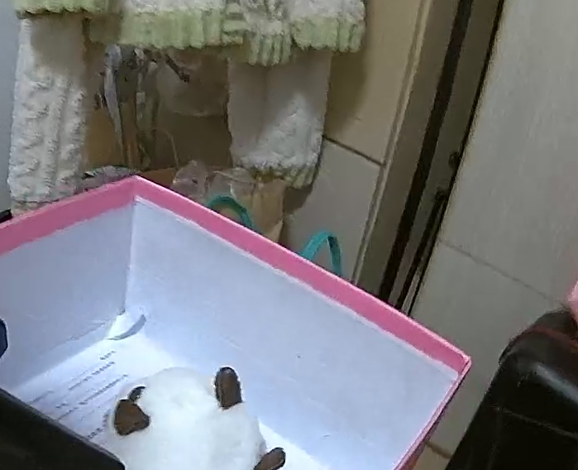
sensor-to-spot at (432, 227) distance: 1.116 meters
the spot at (432, 227) distance from the spot at (441, 270): 0.129 meters
the spot at (30, 300) depth value: 0.304 meters
the spot at (441, 270) distance from lens: 1.010 meters
the spot at (198, 131) distance to camera: 1.343 meters
the spot at (269, 199) depth: 1.129 meters
the spot at (386, 237) range from camera: 1.253 meters
